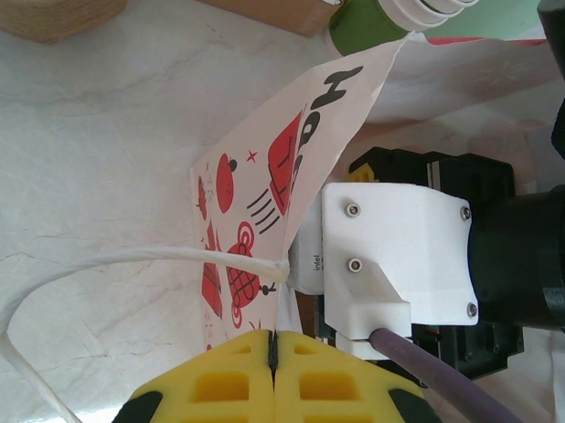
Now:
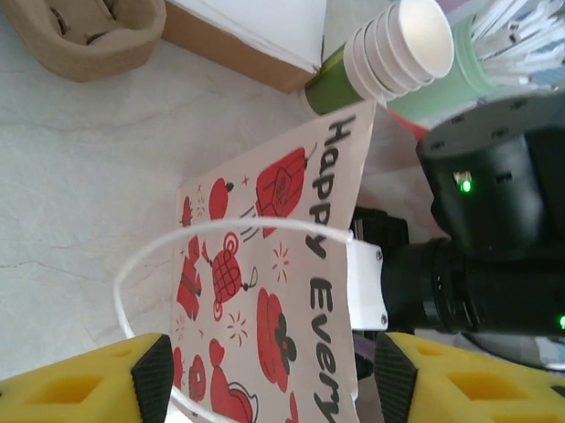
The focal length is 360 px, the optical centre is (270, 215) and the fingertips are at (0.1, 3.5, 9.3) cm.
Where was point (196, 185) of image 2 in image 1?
[204, 163]
